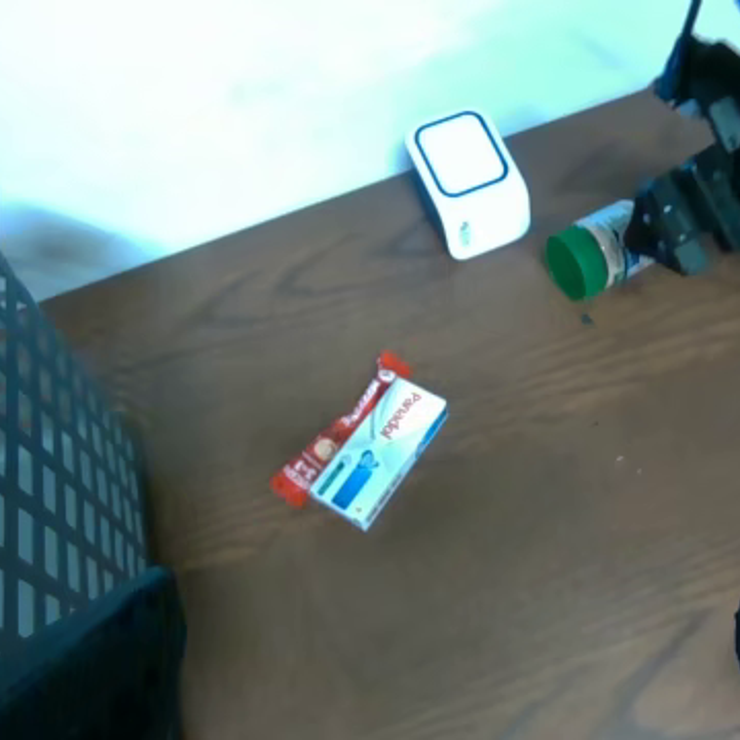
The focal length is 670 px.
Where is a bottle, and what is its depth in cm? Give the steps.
Position in the image: (595, 264)
Endpoints: (582, 219), (615, 285)
Size in pixels = sqrt((615 - 582)^2 + (285 - 219)^2) = 74 px
Physical size ≈ 6.5 cm
Depth = focal length * physical size / size in pixels = 670 * 6.5 / 74 = 58.9 cm
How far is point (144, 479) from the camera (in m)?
0.56
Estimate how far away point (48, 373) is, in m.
0.40
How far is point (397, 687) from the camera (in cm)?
46.0
